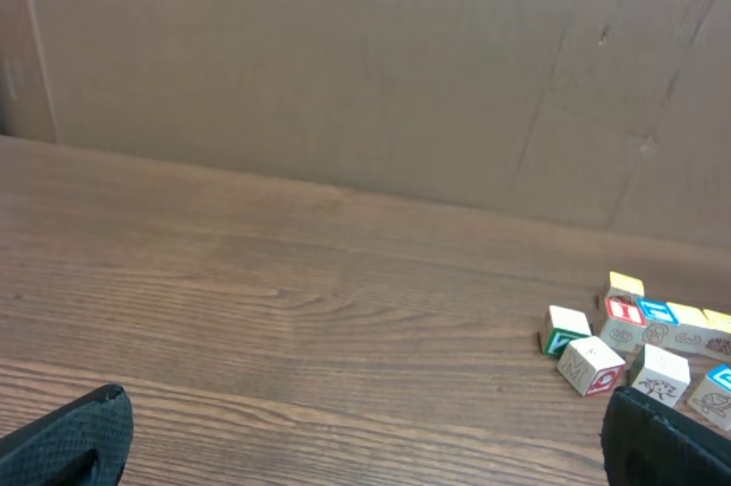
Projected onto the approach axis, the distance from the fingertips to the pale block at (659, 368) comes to 0.190 m.
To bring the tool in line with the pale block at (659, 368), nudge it right.
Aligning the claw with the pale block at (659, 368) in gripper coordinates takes 0.223 m to the right and 0.152 m down.
